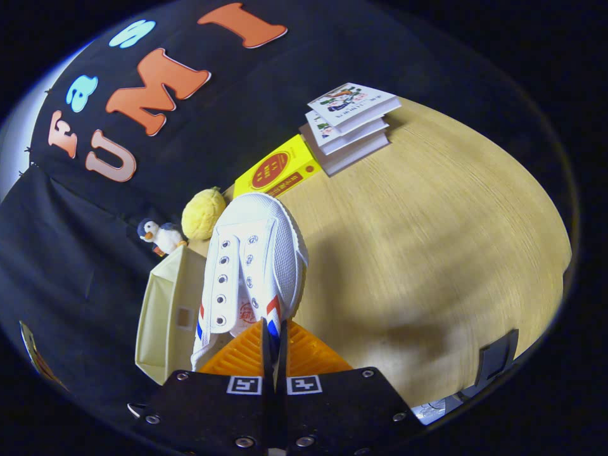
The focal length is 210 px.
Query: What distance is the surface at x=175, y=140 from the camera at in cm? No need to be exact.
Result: I'd estimate 62 cm.
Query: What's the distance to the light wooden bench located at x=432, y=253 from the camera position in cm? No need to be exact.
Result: I'd say 22 cm.
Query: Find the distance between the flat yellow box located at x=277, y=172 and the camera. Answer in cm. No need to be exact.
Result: 49 cm or so.
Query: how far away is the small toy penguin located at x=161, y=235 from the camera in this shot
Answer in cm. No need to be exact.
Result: Estimated at 67 cm.
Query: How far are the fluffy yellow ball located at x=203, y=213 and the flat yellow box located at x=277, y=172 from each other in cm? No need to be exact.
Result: Somewhere around 26 cm.
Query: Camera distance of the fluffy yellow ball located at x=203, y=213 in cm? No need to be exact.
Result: Close to 55 cm.
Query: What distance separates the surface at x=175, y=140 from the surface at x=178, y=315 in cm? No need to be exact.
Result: Roughly 73 cm in a straight line.
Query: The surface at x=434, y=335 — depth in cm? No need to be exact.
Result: That's 16 cm.
